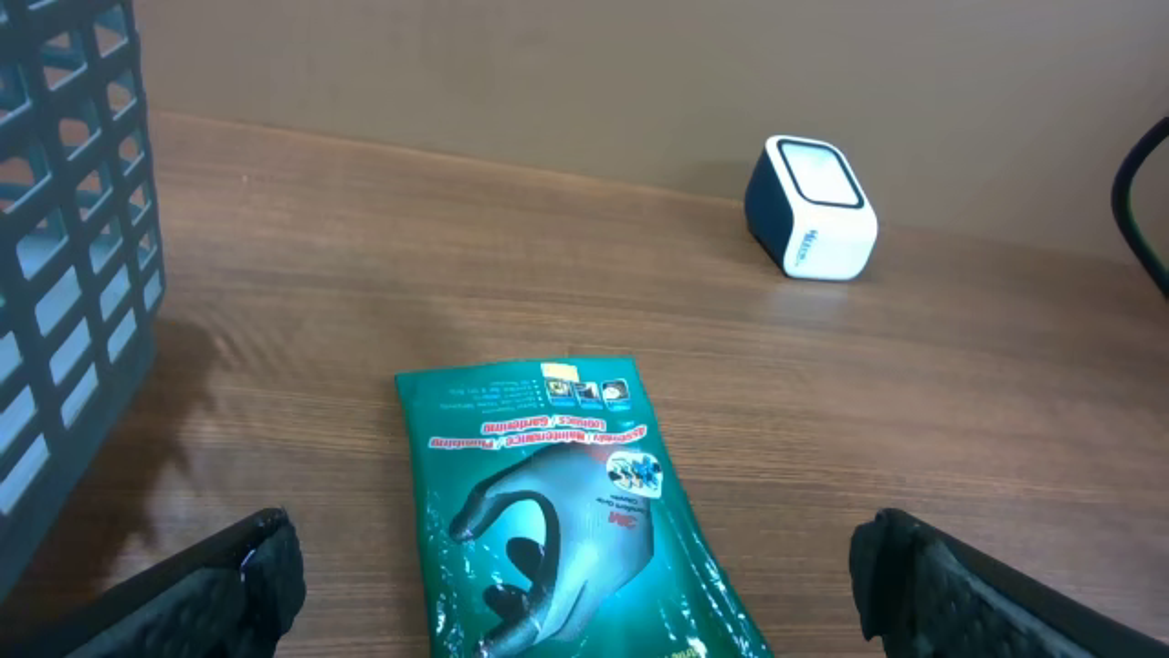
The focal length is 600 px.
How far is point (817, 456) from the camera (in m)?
0.356
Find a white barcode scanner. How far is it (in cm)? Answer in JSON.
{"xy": [815, 207], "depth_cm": 50.8}
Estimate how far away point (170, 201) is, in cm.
42.7
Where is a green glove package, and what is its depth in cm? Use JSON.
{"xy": [547, 503], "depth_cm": 26.8}
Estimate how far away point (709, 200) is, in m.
0.632
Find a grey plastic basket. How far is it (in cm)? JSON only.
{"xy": [66, 218], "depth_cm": 21.6}
